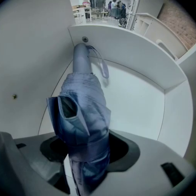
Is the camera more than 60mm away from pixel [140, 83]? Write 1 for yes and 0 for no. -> 1
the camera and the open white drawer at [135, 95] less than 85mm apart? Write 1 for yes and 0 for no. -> 0
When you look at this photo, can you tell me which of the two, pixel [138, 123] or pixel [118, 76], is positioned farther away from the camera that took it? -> Pixel [118, 76]
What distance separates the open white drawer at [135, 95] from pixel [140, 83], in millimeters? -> Approx. 37mm
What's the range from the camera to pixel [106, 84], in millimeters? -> Approx. 125mm
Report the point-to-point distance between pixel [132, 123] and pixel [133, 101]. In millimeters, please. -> Approx. 45mm
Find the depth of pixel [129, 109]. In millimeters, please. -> Approx. 111mm
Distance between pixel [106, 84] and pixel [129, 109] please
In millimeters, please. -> Approx. 71mm
